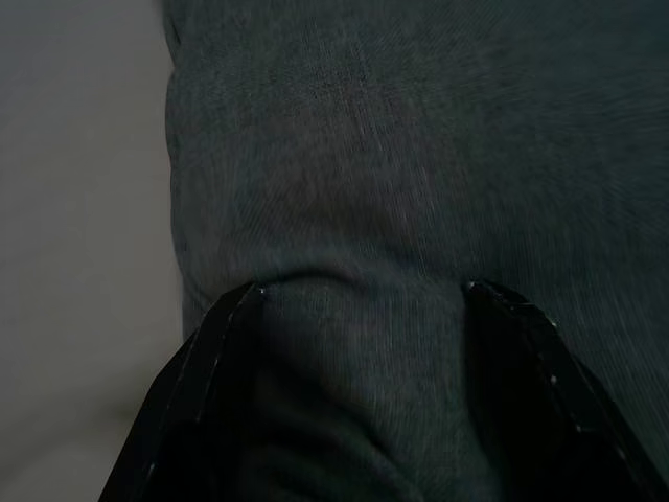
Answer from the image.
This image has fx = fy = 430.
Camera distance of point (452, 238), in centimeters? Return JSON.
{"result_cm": 10.5}
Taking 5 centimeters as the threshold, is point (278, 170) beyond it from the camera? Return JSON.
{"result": true}
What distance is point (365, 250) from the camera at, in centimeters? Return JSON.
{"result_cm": 10.5}
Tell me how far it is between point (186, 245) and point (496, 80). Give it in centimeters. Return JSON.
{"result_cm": 9.6}
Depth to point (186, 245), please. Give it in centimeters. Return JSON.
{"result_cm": 12.0}
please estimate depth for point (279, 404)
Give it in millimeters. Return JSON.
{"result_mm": 96}
